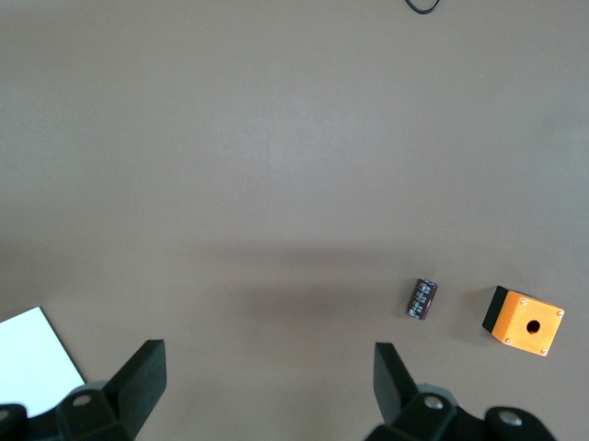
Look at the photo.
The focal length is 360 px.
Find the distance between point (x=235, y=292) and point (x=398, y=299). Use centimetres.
about 27.5 cm

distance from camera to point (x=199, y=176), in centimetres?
about 57.7 cm

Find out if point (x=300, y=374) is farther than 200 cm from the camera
no

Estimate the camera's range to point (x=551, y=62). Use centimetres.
about 55.1 cm

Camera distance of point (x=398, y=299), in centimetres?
about 59.6 cm

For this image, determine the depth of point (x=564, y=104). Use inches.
about 22.0 in

